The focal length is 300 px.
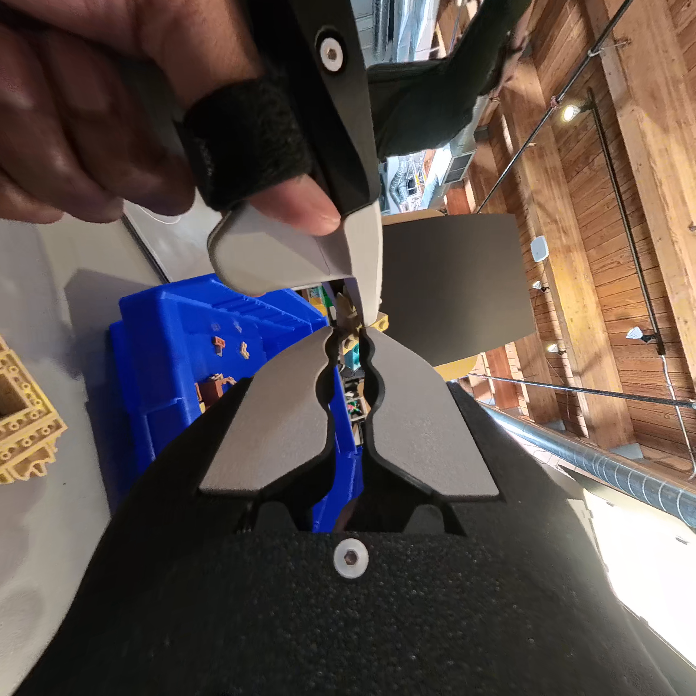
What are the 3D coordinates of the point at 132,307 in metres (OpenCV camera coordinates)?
(-0.120, -0.022, 0.168)

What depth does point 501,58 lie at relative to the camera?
945 millimetres

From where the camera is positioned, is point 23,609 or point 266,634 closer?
point 266,634

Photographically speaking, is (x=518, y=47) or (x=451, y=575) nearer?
(x=451, y=575)

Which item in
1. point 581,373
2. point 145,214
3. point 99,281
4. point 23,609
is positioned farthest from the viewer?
point 581,373

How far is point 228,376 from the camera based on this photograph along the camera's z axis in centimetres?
32.2

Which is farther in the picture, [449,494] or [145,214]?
[145,214]

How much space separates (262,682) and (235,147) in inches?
3.98

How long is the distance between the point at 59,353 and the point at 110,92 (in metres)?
0.137

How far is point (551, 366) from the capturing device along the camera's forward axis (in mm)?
4207

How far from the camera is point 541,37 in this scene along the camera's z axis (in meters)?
3.094

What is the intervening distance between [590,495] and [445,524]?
0.735 m

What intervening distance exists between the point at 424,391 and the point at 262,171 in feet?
0.249

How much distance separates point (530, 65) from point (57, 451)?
4953 millimetres

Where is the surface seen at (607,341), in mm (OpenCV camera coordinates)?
(2738, -61, 3125)

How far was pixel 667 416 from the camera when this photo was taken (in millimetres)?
2673

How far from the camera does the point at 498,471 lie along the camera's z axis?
0.068m

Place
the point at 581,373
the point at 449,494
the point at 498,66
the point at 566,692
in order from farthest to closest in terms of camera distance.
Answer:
the point at 581,373, the point at 498,66, the point at 449,494, the point at 566,692

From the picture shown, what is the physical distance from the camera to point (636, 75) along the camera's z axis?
2004mm

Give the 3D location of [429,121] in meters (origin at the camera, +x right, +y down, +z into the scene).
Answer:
(0.278, -0.773, 1.026)

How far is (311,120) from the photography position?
0.272 feet

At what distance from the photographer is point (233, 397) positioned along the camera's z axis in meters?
0.087

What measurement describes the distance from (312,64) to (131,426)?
204 millimetres
